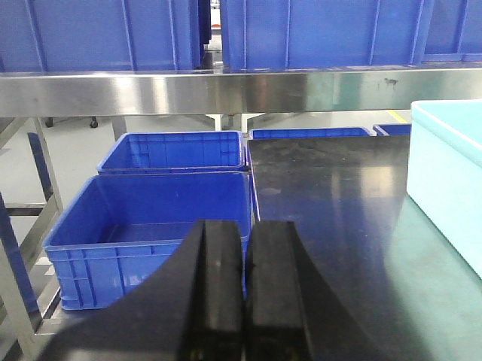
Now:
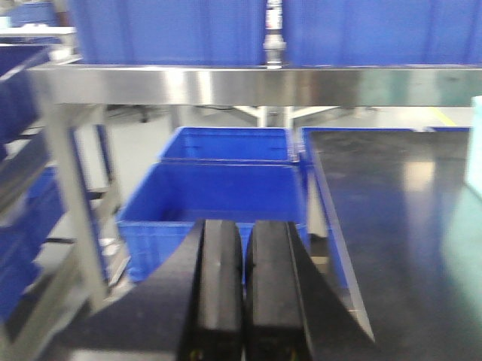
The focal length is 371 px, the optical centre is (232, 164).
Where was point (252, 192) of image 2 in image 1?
[202, 202]
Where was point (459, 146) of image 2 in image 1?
[399, 151]
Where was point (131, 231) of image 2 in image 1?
[61, 256]
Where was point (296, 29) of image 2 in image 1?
[232, 30]
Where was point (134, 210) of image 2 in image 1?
[66, 231]
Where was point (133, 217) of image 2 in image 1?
[64, 240]
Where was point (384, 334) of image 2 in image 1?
out of view
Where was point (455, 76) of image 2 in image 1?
[396, 78]
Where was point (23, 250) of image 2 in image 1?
out of view
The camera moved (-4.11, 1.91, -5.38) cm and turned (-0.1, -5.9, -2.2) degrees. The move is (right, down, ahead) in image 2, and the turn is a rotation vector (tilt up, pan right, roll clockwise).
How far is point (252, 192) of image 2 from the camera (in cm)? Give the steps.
In image 1: (202, 202)
Lens distortion: small
Without the rotation = (202, 202) rotated by (0.1, 5.9, 2.2) degrees = (239, 201)
Disparity in x = 239 − 252 = -13 px
Pixels from centre = 239 − 232 = 7 px
Depth = (focal length × move right − pixels from centre × move ahead) / disparity = (371 × (-4.11) − 7 × (-5.38)) / (-13) = (-1524.81 − (-37.66)) / (-13) = -1487.15 / (-13) = 114.4 cm
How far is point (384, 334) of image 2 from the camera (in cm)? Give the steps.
In image 1: out of view, so can't triangulate
Depth ≈ 26.5 cm
